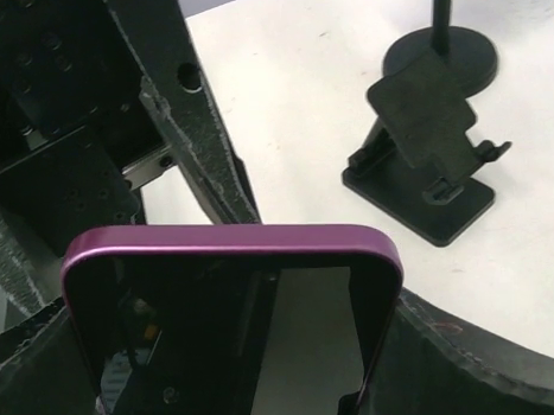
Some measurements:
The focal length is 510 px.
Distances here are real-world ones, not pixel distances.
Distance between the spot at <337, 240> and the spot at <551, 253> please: Close to 35.0 centimetres.
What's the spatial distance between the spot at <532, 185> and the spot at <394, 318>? About 36.3 centimetres apart.
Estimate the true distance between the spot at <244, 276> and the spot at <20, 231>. Around 10.8 centimetres, point to point.
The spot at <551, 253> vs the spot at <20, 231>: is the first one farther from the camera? yes
